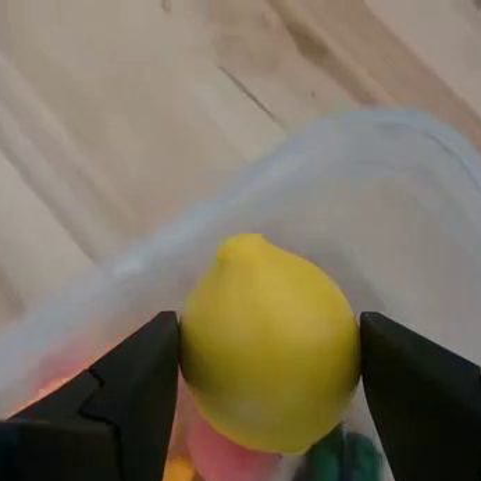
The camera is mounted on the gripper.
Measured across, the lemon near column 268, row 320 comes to 4.1 cm.
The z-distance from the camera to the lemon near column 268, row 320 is 9.1 cm.
